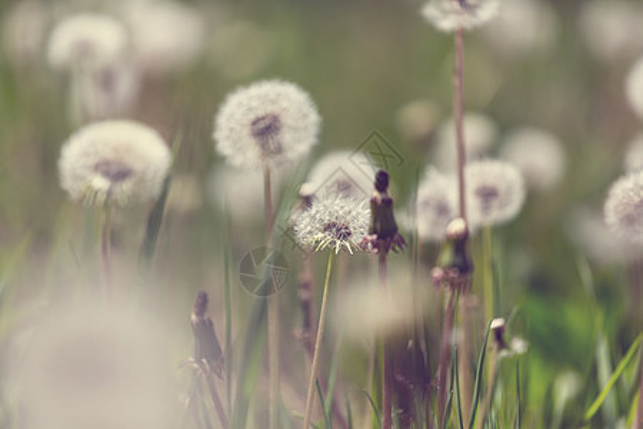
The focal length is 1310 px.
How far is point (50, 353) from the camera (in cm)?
48.3
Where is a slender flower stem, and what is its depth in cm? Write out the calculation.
Pixel: (460, 117)
Edges: (457, 29), (462, 218)
Span in the image = √((462 - 457)² + (218 - 29)²) = 189 px
Real span ≈ 7.8 cm
Distance from the camera = focal length · real span / span in the image = 1310 · 7.8 / 189 = 54.1 cm
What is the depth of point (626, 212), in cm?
50.8
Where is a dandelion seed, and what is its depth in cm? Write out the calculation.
Pixel: (113, 163)
Edges: (59, 168), (170, 158)
Span in the image = √((170 - 59)² + (168 - 158)²) = 111 px
Real span ≈ 4.7 cm
Distance from the camera = focal length · real span / span in the image = 1310 · 4.7 / 111 = 55.5 cm
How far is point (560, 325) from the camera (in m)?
0.62
